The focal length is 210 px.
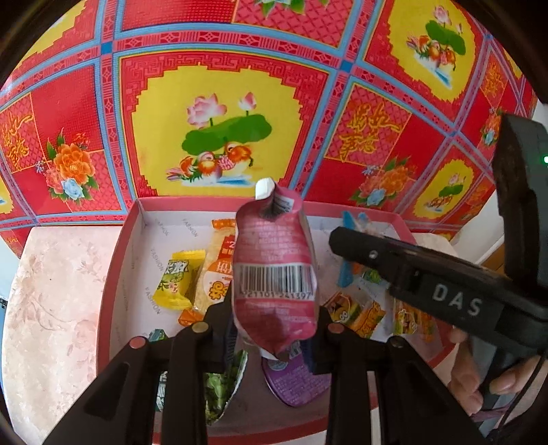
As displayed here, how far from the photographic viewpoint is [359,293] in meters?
0.168

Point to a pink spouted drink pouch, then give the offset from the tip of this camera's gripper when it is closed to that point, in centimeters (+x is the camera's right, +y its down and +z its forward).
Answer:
(274, 274), offset (0.3, -1.9, -5.0)

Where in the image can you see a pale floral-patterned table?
[51,308]

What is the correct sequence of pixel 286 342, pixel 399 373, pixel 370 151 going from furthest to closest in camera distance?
pixel 370 151 > pixel 286 342 > pixel 399 373

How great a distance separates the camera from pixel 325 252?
207 mm

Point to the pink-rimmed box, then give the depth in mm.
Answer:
(112, 274), 116 mm

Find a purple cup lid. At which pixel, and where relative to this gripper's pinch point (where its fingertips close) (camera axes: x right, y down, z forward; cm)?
[294, 380], offset (1.9, 6.5, -1.5)

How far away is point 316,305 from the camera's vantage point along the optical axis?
0.077 metres

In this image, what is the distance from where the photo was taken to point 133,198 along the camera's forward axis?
16.0 centimetres

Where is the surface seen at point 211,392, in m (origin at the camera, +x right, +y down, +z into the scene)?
(-0.032, 0.093, 0.093)

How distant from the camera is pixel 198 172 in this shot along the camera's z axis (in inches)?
6.22

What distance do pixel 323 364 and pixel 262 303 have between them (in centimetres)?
3.4

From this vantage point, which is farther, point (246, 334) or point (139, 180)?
point (139, 180)

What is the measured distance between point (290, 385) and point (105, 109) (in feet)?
0.732

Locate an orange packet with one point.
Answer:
[215,270]

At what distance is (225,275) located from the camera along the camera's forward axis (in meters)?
0.146

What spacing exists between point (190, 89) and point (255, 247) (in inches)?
4.13

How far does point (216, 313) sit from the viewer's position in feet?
0.294

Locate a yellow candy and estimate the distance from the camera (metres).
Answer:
(176, 280), 0.135 metres

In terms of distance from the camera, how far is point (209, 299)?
134 mm

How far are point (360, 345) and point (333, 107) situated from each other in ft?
0.486

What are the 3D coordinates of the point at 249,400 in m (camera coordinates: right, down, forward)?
(-0.013, 0.121, 0.115)

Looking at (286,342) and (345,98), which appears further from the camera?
(345,98)
